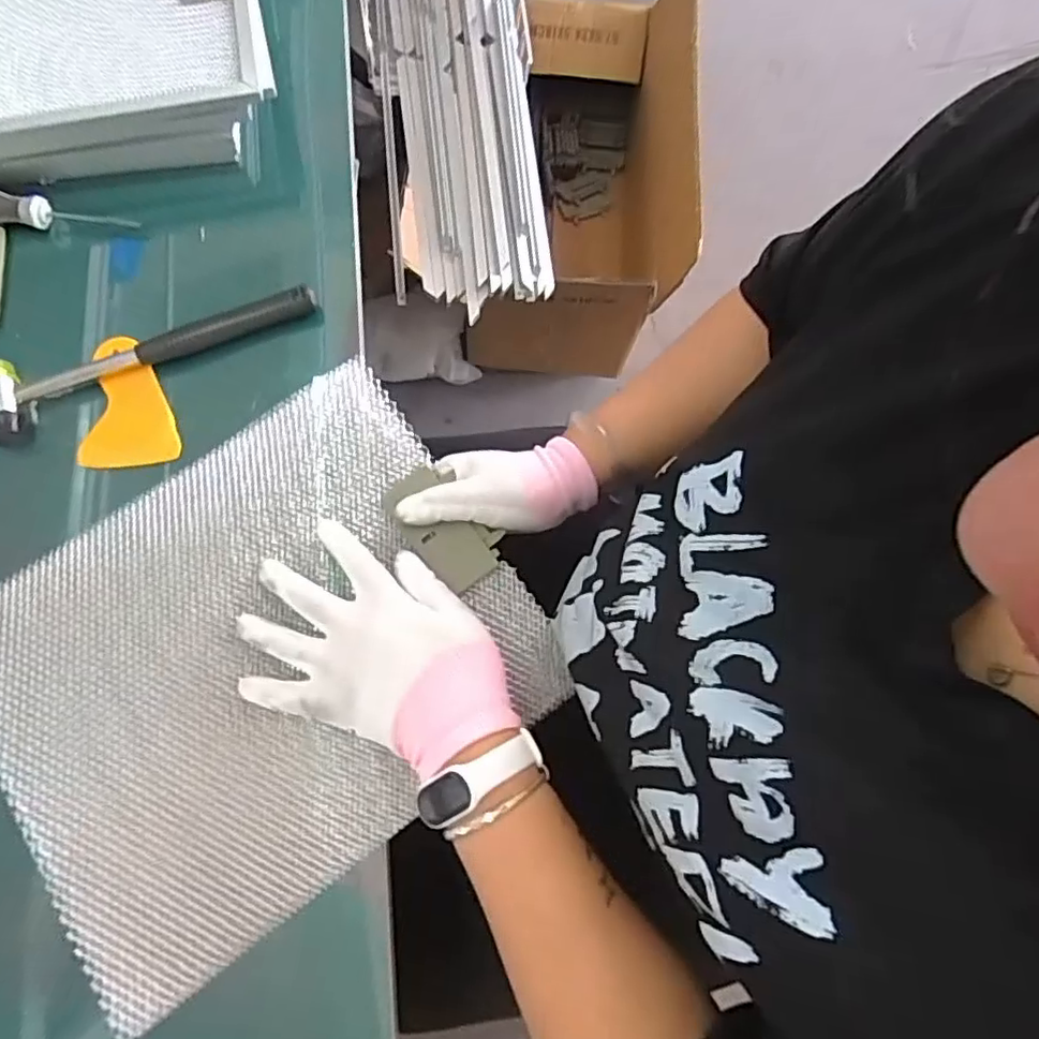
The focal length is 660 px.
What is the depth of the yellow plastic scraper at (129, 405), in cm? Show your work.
Endpoints: (123, 336), (123, 470)
Physical size ≈ 9.8 cm
Apparent size = 470 - 336 = 134 px
Depth = focal length · physical size / apparent size = 660 · 9.8 / 134 = 48.3 cm
